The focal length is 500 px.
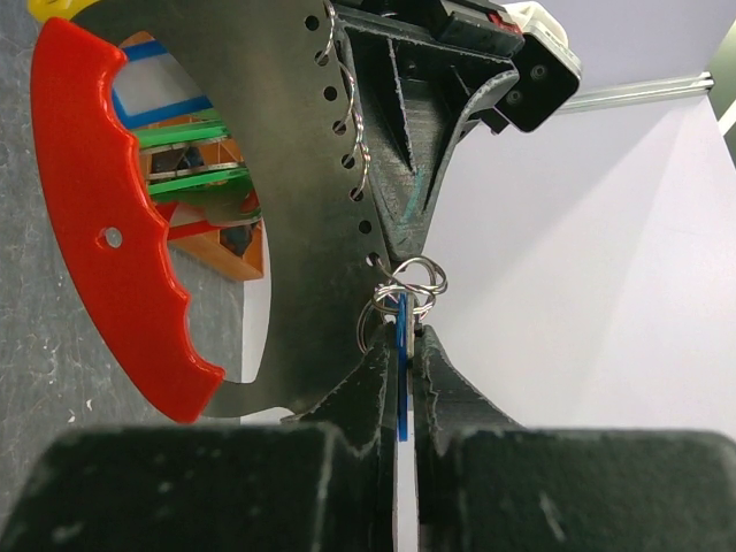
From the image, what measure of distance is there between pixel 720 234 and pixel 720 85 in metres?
2.340

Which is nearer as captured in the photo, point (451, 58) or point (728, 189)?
point (451, 58)

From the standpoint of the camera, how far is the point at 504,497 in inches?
1.21

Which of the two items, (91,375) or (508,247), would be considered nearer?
(91,375)

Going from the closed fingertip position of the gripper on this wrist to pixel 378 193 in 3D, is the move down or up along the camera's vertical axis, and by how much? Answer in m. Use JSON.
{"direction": "up", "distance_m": 0.043}

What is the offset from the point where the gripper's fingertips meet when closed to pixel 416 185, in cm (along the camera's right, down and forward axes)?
(0.5, -4.8, 2.2)

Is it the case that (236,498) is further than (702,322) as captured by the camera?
No

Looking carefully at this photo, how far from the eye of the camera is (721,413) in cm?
72.6

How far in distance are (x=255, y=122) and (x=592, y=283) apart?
0.811 meters

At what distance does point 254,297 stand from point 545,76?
0.752 m

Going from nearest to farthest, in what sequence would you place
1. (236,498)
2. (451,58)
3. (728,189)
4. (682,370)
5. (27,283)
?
(236,498) < (451,58) < (27,283) < (682,370) < (728,189)

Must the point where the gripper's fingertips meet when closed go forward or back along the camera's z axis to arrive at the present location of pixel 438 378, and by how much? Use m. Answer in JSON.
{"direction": "back", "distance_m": 0.050}

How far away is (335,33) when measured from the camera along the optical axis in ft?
0.517

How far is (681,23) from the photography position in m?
0.803

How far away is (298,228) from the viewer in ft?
0.516

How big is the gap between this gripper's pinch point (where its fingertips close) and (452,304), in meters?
0.736

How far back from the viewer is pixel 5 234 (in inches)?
17.18

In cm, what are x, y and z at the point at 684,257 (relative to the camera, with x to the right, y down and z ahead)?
(55.6, -3.4, 82.2)

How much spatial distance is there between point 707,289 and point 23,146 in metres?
0.953

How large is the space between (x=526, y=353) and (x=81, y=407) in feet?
2.057

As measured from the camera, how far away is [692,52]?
0.861 m

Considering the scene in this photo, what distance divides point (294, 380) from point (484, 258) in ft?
2.507

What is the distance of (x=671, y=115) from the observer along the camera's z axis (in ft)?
3.022

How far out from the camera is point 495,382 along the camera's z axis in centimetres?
80.9

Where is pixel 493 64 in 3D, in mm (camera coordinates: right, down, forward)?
(55, -91, 210)

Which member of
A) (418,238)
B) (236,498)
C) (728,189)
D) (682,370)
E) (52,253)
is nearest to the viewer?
(236,498)

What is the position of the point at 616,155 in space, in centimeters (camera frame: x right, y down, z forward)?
(47.9, -23.2, 91.4)
